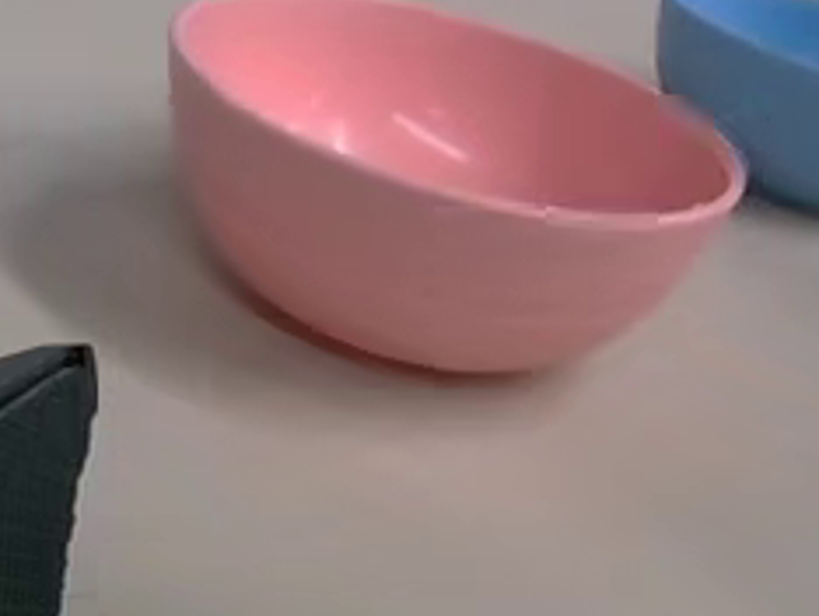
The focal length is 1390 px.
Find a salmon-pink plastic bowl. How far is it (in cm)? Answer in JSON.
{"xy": [383, 190], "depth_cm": 25.3}
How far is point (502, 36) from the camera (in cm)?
37.0
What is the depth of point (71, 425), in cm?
9.9
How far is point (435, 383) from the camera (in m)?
0.303
